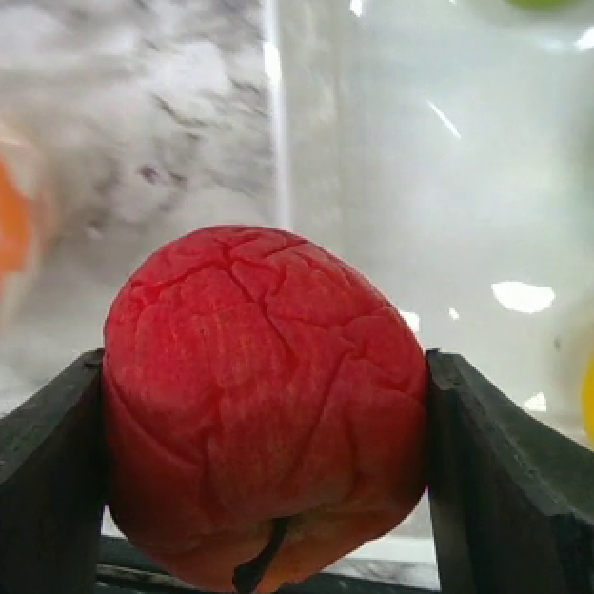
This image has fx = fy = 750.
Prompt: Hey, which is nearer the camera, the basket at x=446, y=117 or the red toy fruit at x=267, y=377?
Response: The red toy fruit

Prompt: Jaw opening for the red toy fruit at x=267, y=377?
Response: 2.1 inches

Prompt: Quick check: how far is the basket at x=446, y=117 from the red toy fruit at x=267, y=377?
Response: 9.7 inches

